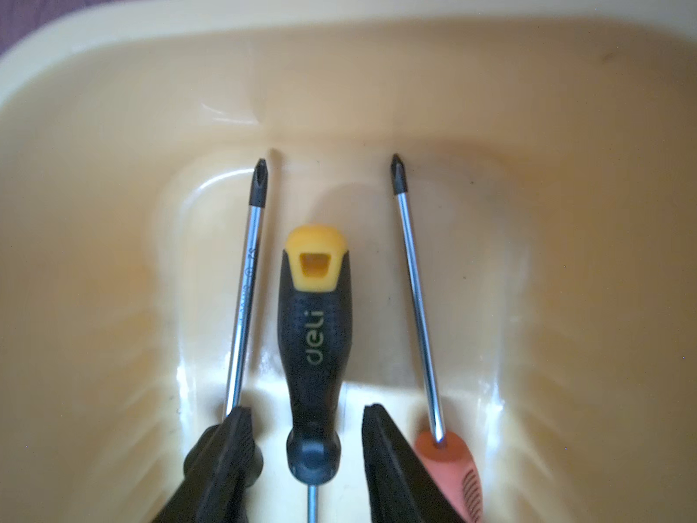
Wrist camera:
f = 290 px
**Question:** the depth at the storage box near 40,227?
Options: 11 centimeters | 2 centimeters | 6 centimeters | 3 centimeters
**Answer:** 6 centimeters

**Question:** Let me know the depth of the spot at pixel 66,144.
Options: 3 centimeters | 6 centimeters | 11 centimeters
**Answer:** 6 centimeters

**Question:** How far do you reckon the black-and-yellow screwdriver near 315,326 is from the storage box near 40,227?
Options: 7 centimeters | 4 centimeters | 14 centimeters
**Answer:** 7 centimeters

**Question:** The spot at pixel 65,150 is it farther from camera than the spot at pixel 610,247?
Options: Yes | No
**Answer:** No

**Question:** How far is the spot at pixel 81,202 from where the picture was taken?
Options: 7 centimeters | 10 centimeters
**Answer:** 7 centimeters

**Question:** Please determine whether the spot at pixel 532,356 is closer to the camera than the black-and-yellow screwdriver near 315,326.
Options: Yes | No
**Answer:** No

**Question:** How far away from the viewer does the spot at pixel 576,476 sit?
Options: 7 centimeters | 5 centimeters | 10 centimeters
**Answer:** 10 centimeters

